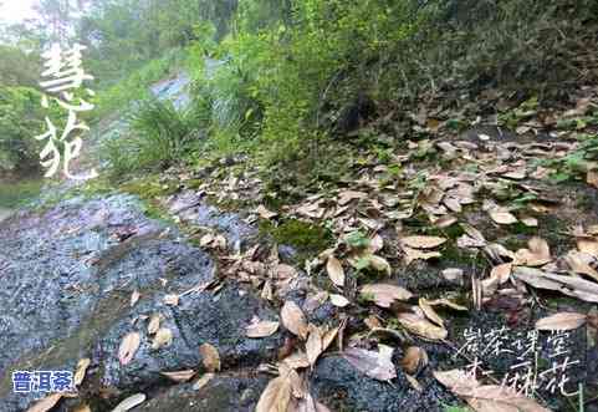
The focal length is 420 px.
[request] Guess how far the dry brown leaf at pixel (384, 294) is from the lens.
(A) 96 cm
(B) 44 cm
[reply] (A) 96 cm
[request] What width must the gripper clear to close on the dry brown leaf at pixel (384, 294)?
(A) 24 cm
(B) 5 cm
(C) 2 cm
(D) 11 cm
[reply] (B) 5 cm
[request] What is the true length of the dry brown leaf at pixel (384, 294), not its size in pixels?
(A) 12 cm
(B) 17 cm
[reply] (A) 12 cm
[request] For this image, determine the depth of the tall grass at pixel (153, 138).
(A) 67 cm
(B) 275 cm
(C) 33 cm
(D) 135 cm
[reply] (B) 275 cm
